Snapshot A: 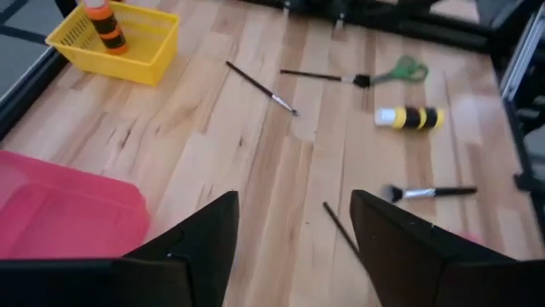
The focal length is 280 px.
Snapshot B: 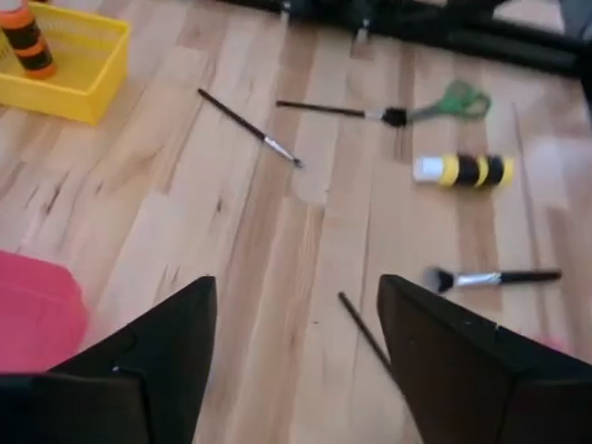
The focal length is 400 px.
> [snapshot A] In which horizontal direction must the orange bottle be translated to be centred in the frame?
right
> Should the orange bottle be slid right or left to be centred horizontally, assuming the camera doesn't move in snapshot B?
right
